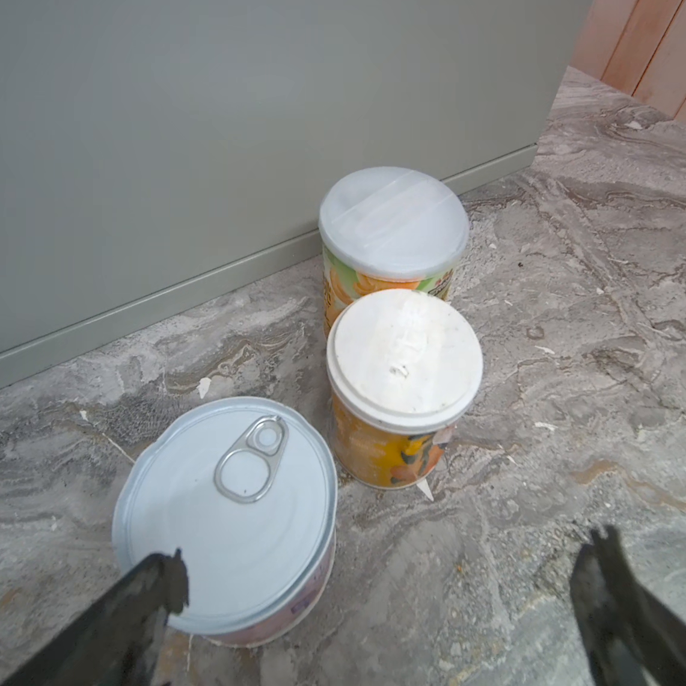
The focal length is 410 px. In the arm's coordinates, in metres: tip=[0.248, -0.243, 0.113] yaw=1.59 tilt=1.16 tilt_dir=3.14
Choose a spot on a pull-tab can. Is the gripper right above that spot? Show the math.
Pull-tab can: pixel (229, 516)
Spot straight below the gripper: (351, 631)
Error right in the picture ≈ -0.046 m
Error up in the picture ≈ 0.025 m
Picture right, in the arm's axes = (cos(yaw), sin(yaw)) = (cos(1.59), sin(1.59)) = (-0.019, 1.000)
Picture up, in the arm's axes = (-sin(yaw), cos(yaw)) = (-1.000, -0.019)
Move = error right · picture right + error up · picture up = -0.046 · (-0.019, 1.000) + 0.025 · (-1.000, -0.019) = (-0.024, -0.046) m
Target = tip + move = (0.248, -0.243) + (-0.024, -0.046) = (0.224, -0.289) m
Length of the move = √((-0.024)² + (-0.046)²) = 0.052 m
Lined up (within 0.02 m)? 0.052 ≥ 0.02, so no
